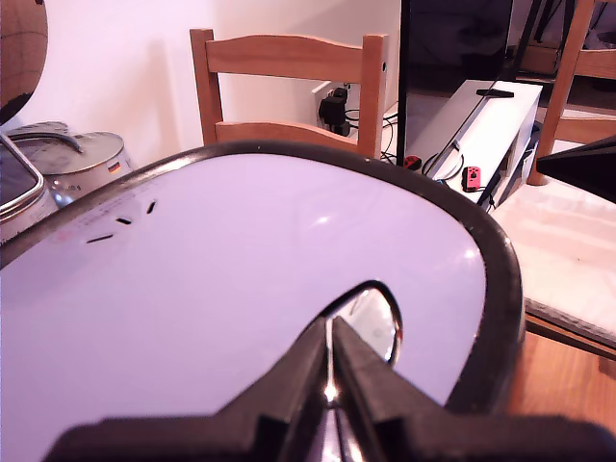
1. For point x=87, y=29 and point x=317, y=370, which is farther from the camera? Reply in plain English.
Point x=87, y=29 is more distant.
2. Would you say point x=388, y=432 sits under 0.033 metres away from the camera? Return a boolean.
false
3. Next, the distance between point x=87, y=29 and point x=317, y=370. (in metres) Reply in plain English.
About 0.684 metres.
